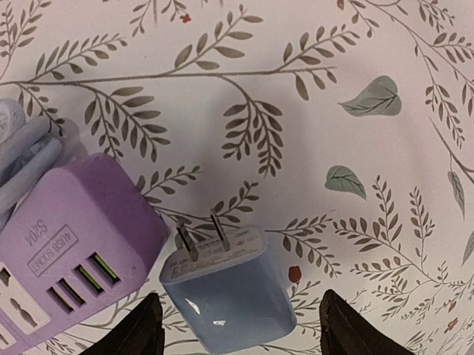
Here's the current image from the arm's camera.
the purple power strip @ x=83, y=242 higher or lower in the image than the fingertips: Higher.
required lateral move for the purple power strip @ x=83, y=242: Left.
